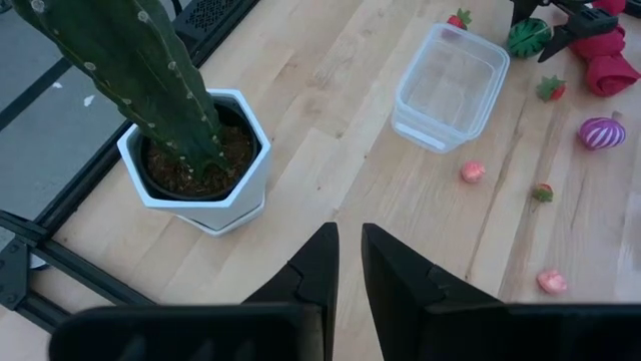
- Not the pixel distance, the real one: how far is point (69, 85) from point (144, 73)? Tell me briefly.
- About 163.3 cm apart.
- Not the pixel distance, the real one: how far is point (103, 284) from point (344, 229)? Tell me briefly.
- About 29.7 cm apart.
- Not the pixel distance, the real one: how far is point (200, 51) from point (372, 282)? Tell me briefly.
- About 51.6 cm apart.
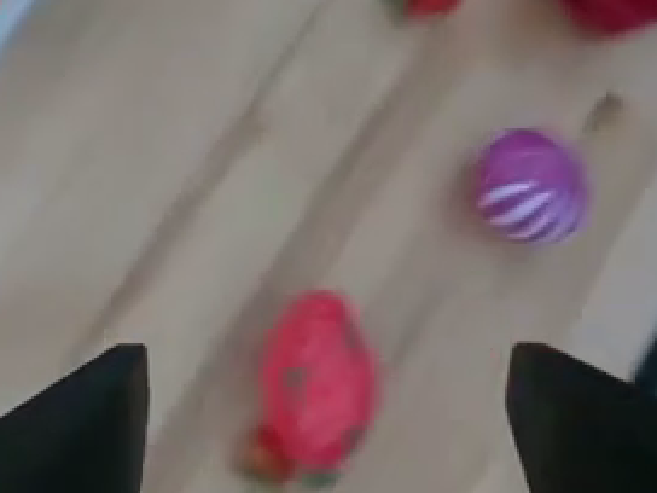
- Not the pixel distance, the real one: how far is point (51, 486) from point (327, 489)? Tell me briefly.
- About 28.4 cm apart.
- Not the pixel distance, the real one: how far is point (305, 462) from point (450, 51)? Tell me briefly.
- About 20.1 cm apart.
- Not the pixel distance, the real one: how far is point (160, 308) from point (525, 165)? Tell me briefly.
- About 16.3 cm apart.
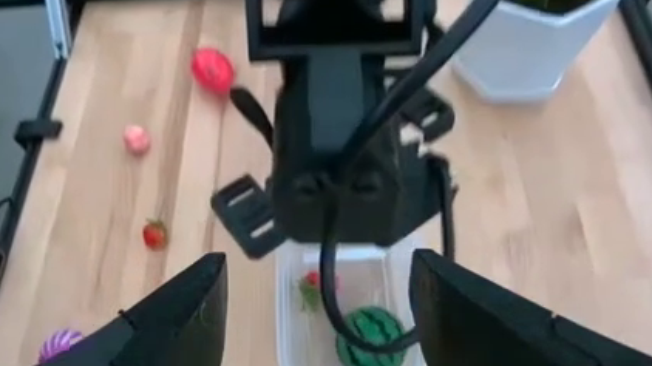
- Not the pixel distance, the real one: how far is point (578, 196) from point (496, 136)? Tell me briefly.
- About 10.2 cm apart.
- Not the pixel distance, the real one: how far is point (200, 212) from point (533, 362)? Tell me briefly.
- About 50.0 cm apart.
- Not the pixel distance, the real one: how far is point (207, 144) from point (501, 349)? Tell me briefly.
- About 53.8 cm apart.
